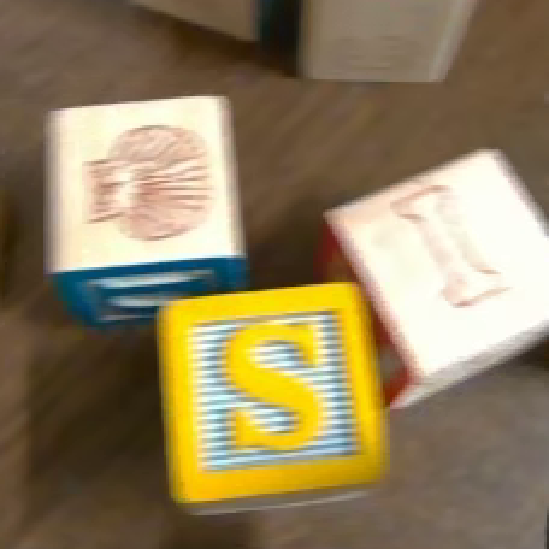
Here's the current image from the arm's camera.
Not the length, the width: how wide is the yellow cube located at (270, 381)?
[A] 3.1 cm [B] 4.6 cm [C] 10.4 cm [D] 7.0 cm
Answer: A
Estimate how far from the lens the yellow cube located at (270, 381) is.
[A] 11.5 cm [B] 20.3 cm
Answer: A
